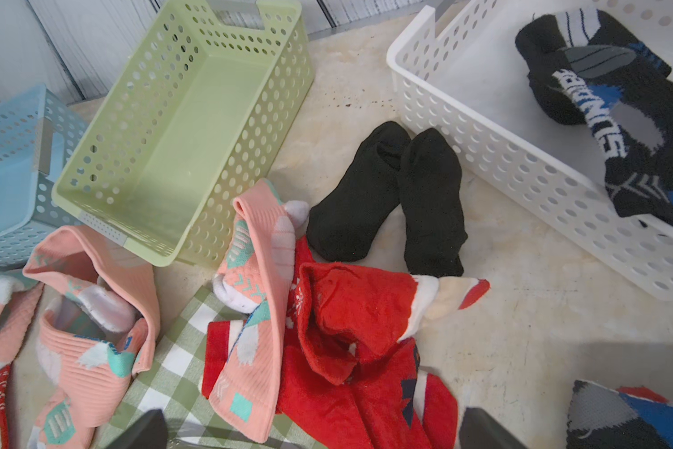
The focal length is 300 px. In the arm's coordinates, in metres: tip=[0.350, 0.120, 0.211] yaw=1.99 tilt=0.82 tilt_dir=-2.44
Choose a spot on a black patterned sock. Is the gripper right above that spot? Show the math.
Black patterned sock: at (617, 111)
Going straight down, the gripper lands at: (373, 377)
Gap right in the image ~ 0.167 m
Gap up in the image ~ 0.157 m
Image right, in the arm's axes = (cos(yaw), sin(yaw)) = (cos(1.99), sin(1.99)) = (-0.407, 0.913)
Image up, in the arm's axes = (-sin(yaw), cos(yaw)) = (-0.913, -0.407)
Move = gap right * image right + gap up * image up = 0.167 * (-0.407, 0.913) + 0.157 * (-0.913, -0.407) = (-0.211, 0.089) m
New position = tip + move = (0.350, 0.120) + (-0.211, 0.089) = (0.139, 0.209) m
Length of the move = sqrt((-0.211)**2 + 0.089**2) = 0.229 m
Lined up (within 0.02 m)? 0.229 >= 0.02, so no
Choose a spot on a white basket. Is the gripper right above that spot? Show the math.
White basket: at (496, 153)
Going straight down, the gripper lands at: (373, 377)
Gap right in the image ~ 0.107 m
Gap up in the image ~ 0.160 m
Image right, in the arm's axes = (cos(yaw), sin(yaw)) = (cos(1.99), sin(1.99)) = (-0.407, 0.913)
Image up, in the arm's axes = (-sin(yaw), cos(yaw)) = (-0.913, -0.407)
Move = gap right * image right + gap up * image up = 0.107 * (-0.407, 0.913) + 0.160 * (-0.913, -0.407) = (-0.190, 0.033) m
New position = tip + move = (0.350, 0.120) + (-0.190, 0.033) = (0.160, 0.153) m
Length of the move = sqrt((-0.190)**2 + 0.033**2) = 0.193 m
Lined up (within 0.02 m)? 0.193 >= 0.02, so no
